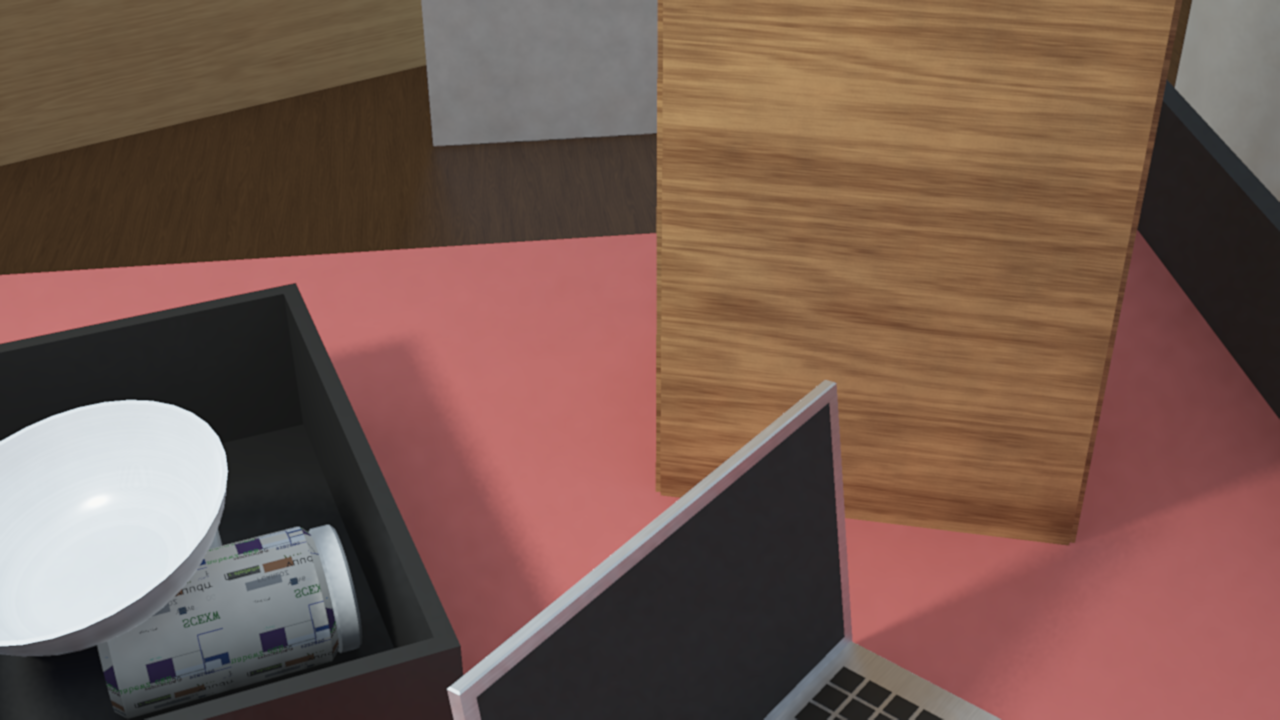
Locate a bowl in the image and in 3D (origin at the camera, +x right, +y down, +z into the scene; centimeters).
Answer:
(102,521), at (-32.8, 9.8, 98.8)

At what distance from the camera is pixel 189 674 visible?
951mm

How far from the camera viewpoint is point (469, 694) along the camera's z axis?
73.9 cm

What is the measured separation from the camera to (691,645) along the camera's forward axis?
2.876 ft

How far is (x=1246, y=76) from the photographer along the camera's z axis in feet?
6.63

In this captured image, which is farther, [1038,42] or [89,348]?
[89,348]

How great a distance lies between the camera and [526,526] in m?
1.14

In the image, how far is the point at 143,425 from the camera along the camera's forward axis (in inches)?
38.89

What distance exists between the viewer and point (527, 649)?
30.11 inches

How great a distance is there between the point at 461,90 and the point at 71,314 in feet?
6.65

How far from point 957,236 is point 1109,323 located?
4.41 inches

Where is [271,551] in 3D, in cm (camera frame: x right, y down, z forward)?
(-22.3, 11.6, 98.0)

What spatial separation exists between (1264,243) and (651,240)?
517 mm

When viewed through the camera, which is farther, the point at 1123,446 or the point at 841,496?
the point at 1123,446

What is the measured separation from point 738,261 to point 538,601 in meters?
0.26

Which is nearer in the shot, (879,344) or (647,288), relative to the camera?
(879,344)

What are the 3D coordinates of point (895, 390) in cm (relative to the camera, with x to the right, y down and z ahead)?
(16.9, 2.0, 107.2)

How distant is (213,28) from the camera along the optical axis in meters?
3.41
